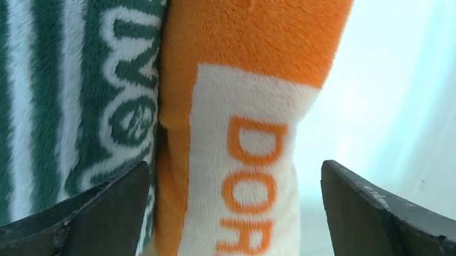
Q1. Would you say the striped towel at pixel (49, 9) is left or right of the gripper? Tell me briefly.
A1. Left, as far as I can tell.

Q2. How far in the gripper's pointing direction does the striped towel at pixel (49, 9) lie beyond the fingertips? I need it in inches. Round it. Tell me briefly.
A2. Around 1 in forward.

